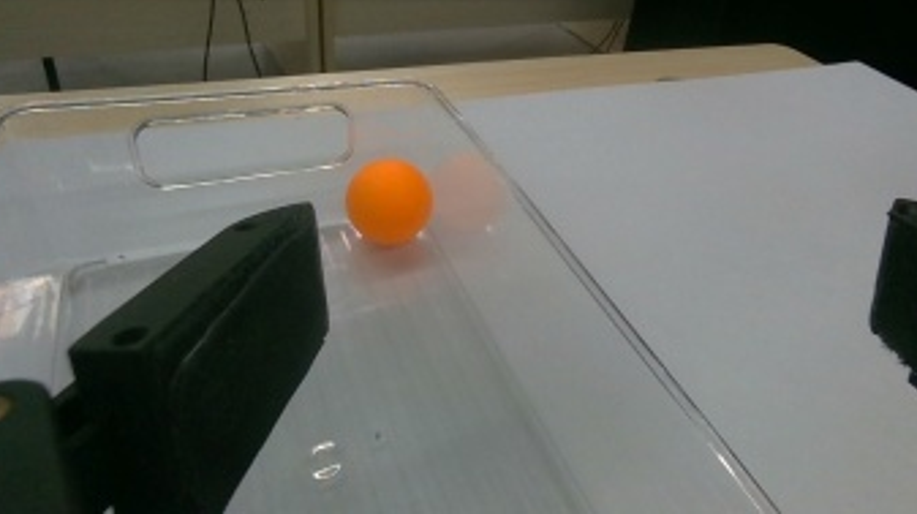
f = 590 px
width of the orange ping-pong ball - 3.8 cm
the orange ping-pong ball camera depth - 26.9 cm
